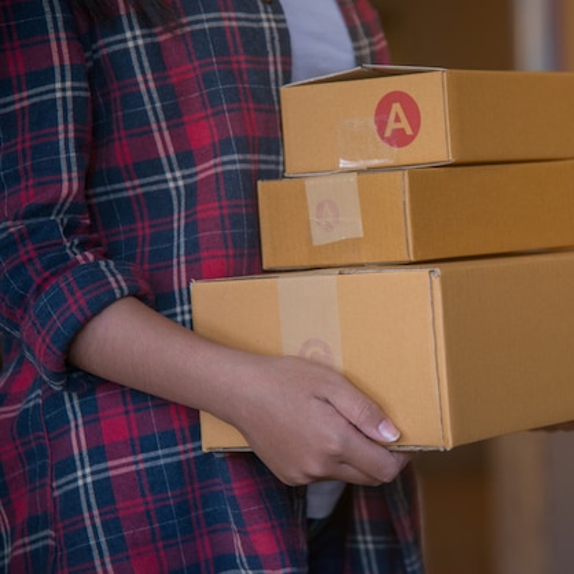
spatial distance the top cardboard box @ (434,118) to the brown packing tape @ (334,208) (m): 0.10
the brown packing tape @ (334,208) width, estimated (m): 0.05
